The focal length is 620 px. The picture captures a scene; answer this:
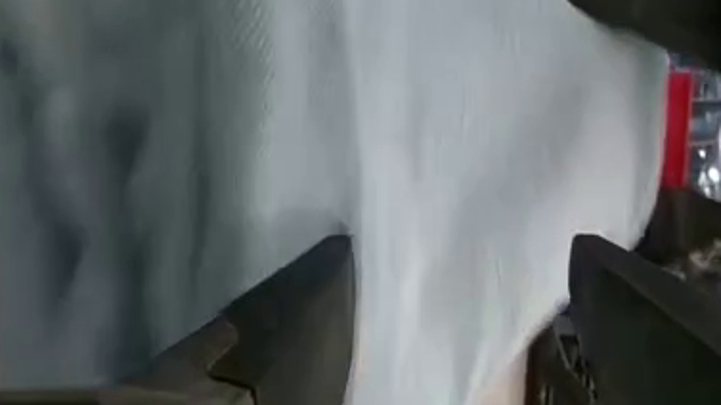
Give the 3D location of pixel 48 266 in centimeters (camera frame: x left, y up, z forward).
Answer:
(5.8, -1.2, 12.1)

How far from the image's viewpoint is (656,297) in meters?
0.078

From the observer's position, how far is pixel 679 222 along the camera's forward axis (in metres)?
0.565

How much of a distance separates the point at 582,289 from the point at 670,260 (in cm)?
54.0

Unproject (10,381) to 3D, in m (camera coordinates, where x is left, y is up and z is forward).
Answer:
(0.063, -0.032, 0.119)

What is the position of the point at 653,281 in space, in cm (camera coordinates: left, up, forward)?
(-4.0, -1.1, 8.3)

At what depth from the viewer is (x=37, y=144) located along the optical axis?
0.117 metres

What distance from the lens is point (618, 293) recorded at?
84mm

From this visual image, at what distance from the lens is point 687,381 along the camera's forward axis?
0.068m

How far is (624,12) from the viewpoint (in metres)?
0.219

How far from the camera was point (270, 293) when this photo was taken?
83mm

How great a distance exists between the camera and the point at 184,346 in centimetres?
6.9

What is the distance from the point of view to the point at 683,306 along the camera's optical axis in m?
0.074

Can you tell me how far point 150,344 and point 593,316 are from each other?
0.270 ft
